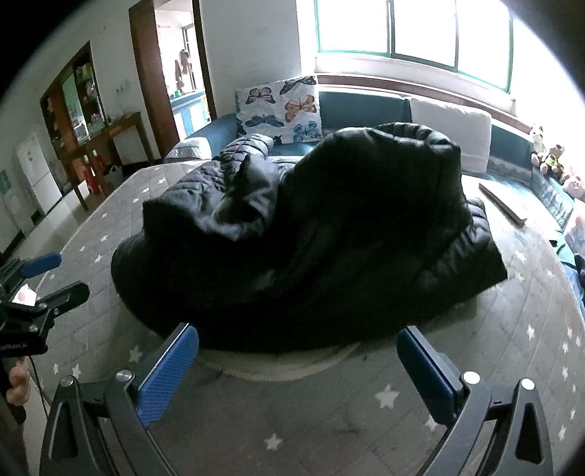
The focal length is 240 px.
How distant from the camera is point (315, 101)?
123.3cm

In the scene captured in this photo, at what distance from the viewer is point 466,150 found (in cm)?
106.9

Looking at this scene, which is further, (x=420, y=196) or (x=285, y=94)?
(x=285, y=94)

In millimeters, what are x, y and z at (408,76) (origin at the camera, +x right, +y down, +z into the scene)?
(929, -1336, 1412)

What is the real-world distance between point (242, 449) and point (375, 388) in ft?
0.414

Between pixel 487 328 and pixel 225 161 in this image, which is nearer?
pixel 487 328

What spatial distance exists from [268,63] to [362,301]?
1.627 m

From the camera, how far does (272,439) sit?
0.139m

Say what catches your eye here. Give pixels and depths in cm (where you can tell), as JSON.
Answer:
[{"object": "dark flat bar", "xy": [501, 206]}, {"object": "white knitted hem", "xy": [287, 365], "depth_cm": 19.3}]

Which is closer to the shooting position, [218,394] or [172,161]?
[218,394]

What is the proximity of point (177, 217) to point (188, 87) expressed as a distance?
126.84 inches

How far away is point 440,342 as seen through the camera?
18.3 centimetres

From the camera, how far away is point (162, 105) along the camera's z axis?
172.4cm

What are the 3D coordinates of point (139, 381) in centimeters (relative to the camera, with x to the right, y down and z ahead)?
(-5.5, 4.9, 5.9)

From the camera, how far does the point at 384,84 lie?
129.1 cm

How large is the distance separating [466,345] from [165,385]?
0.253 meters

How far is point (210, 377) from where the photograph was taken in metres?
0.186

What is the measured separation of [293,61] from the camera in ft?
3.980
